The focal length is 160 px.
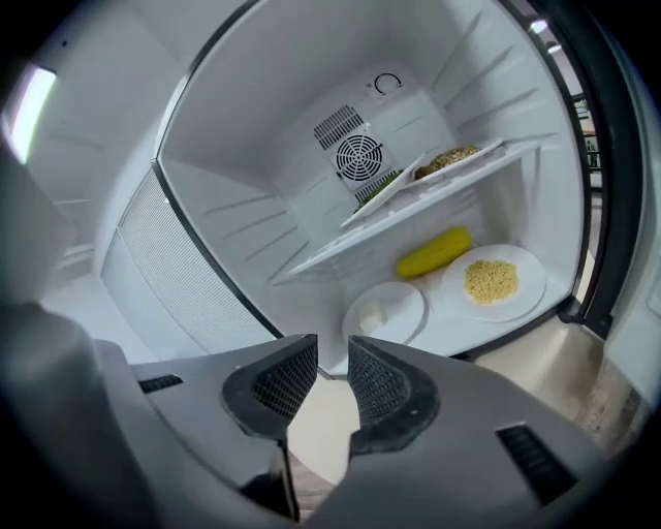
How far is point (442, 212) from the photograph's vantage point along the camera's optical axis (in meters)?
0.25

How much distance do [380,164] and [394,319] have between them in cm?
27.0

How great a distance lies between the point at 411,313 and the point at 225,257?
0.910 feet

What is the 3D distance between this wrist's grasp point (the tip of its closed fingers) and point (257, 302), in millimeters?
118

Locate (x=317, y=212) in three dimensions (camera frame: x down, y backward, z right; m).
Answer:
(-0.103, -0.320, -0.031)

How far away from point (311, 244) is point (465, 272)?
0.978ft

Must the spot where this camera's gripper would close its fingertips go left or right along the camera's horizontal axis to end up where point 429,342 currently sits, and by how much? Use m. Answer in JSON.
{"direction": "right", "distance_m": 0.138}

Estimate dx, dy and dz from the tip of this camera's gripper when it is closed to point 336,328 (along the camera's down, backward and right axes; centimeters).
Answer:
(7.6, -17.9, 1.5)

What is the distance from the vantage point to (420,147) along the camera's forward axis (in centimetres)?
21.5

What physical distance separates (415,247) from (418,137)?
208mm

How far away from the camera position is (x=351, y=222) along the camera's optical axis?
17.3cm

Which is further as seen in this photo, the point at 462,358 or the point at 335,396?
the point at 335,396

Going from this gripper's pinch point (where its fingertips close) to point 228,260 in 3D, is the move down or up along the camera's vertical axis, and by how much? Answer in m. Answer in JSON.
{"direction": "up", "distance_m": 0.053}

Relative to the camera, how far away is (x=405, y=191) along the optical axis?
148mm

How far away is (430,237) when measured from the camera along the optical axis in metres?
0.28

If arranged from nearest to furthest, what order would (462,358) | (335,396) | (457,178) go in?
1. (457,178)
2. (462,358)
3. (335,396)

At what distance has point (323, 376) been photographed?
24.1 centimetres

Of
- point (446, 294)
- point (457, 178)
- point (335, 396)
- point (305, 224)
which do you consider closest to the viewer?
point (457, 178)

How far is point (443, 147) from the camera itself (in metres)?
0.20

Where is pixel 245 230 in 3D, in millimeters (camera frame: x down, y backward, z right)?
(-44, -209, -127)

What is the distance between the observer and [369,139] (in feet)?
0.76

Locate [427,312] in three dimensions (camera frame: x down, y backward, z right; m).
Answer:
(0.080, -0.215, 0.148)

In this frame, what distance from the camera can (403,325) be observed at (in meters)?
0.22

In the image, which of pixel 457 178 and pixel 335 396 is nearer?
pixel 457 178

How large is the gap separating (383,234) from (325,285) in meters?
0.16

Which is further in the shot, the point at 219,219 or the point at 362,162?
the point at 362,162

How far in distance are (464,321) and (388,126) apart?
33.0cm
